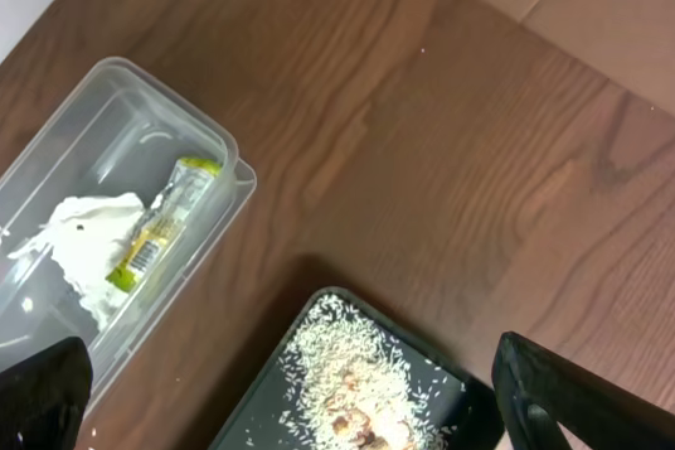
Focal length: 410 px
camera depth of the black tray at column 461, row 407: 36.2 centimeters
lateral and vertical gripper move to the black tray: right: 15.7 centimeters and down: 22.9 centimeters
